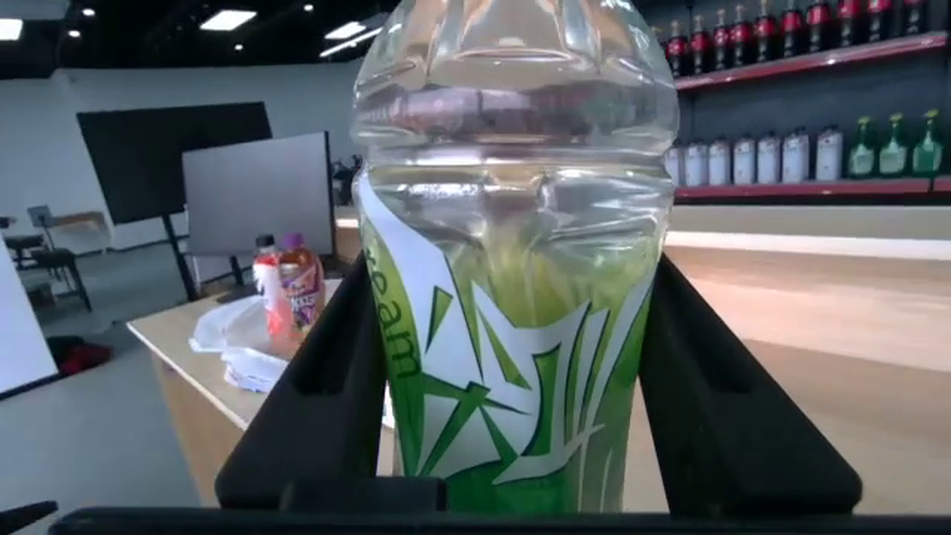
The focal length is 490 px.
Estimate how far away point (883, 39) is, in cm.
155.2
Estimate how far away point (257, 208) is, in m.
1.289
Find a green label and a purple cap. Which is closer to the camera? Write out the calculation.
Green label: pixel (513, 320), depth: about 8.6 cm
Purple cap: pixel (291, 242), depth: about 74.0 cm
Compare the depths: 8.6 < 74.0
Closer: green label
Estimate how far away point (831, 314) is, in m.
0.555
